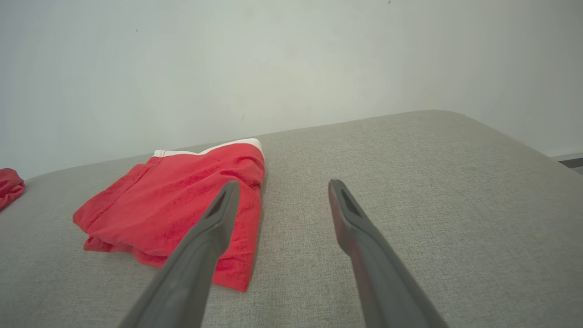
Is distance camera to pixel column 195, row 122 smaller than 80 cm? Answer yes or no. Yes.
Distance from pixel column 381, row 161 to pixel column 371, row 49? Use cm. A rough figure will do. 37 cm.
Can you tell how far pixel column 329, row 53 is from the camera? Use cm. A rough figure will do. 52 cm.
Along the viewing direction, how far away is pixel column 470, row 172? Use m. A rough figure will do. 0.25 m.
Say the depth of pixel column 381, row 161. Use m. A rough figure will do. 0.29 m.
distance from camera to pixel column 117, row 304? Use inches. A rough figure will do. 7 in.
